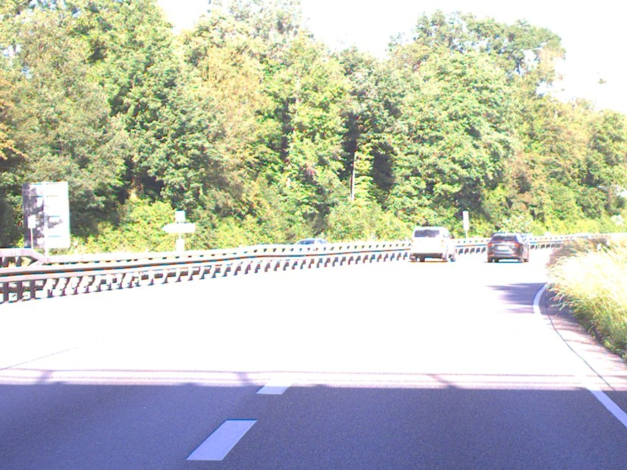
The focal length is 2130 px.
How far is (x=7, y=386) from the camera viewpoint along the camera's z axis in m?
20.7

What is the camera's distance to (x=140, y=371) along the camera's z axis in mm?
23068

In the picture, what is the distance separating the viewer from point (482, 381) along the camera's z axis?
2213 cm

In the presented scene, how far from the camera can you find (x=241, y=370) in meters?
23.3

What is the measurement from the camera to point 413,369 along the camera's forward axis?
2380cm

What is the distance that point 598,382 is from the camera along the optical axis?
22.2m

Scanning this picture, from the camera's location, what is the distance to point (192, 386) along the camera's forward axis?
2104cm
